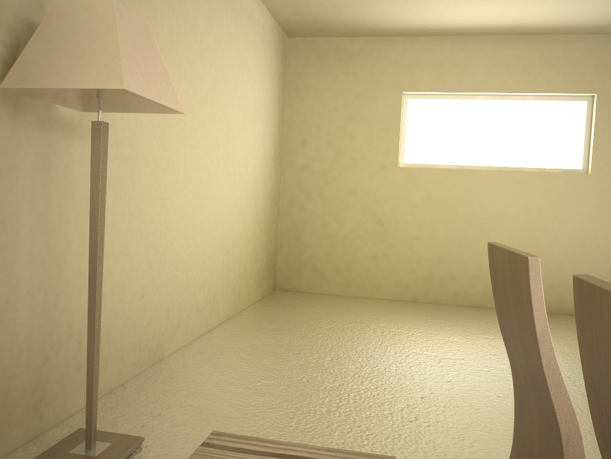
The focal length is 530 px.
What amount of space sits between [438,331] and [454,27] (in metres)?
3.18

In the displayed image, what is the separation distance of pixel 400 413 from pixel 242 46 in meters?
3.36

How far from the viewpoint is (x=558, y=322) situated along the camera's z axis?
17.5ft

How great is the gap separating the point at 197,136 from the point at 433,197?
3.11 meters

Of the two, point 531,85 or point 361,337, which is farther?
point 531,85

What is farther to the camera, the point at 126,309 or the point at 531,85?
the point at 531,85

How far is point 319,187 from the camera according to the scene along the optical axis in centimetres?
623

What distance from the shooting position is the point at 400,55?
5.98 metres

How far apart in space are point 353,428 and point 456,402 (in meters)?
0.74

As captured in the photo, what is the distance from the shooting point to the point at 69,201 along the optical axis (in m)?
2.44

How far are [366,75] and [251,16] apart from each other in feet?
5.62

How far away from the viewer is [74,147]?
8.04 feet

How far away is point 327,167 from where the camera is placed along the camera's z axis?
20.3 feet

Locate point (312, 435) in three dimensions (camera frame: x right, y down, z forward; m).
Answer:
(0.03, 0.96, 2.47)

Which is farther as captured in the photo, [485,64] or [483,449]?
[485,64]

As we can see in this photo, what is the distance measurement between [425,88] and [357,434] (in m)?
4.43

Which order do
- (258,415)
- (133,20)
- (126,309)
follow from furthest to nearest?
1. (126,309)
2. (258,415)
3. (133,20)

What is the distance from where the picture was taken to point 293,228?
6310 mm

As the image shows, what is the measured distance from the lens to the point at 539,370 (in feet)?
2.96

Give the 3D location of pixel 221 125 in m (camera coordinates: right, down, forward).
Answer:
(-0.68, -0.84, 4.28)

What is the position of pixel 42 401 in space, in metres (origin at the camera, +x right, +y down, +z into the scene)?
(-1.16, 0.76, 2.33)

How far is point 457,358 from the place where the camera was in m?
3.88

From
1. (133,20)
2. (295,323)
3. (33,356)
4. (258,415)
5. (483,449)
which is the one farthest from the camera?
(295,323)
